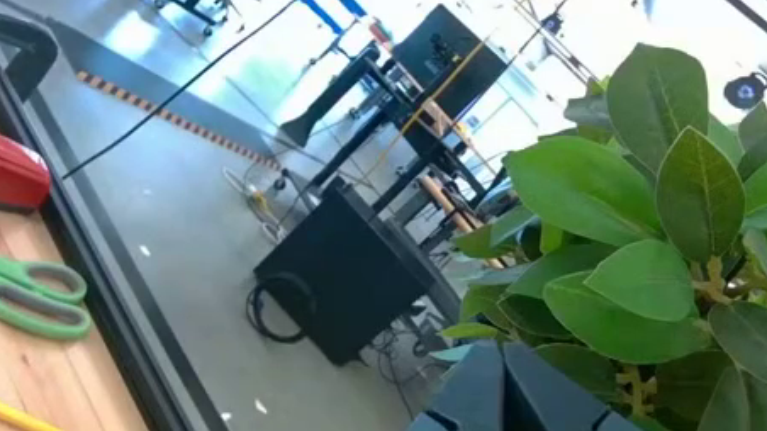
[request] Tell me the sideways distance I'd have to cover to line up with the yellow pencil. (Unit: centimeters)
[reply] 28.3 centimeters to the left.
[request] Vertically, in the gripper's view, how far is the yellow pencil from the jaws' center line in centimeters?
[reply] 14.7 centimeters down.
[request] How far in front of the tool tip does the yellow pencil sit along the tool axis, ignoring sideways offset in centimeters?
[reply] 18.5 centimeters.
